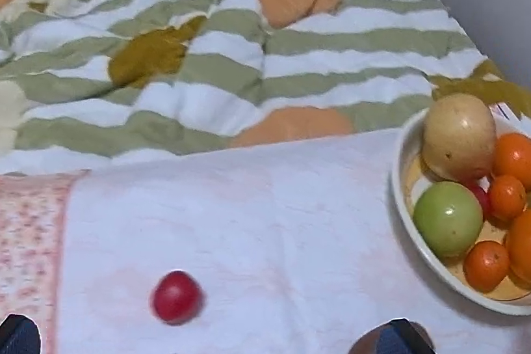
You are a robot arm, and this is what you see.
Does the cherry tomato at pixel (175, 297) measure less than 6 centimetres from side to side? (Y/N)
Y

